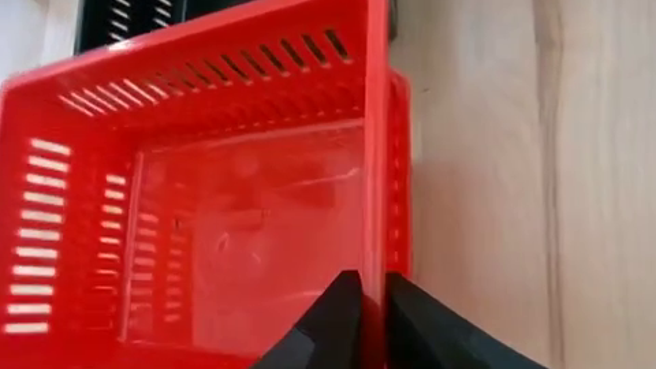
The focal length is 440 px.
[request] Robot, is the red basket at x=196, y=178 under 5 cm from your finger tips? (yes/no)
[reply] No
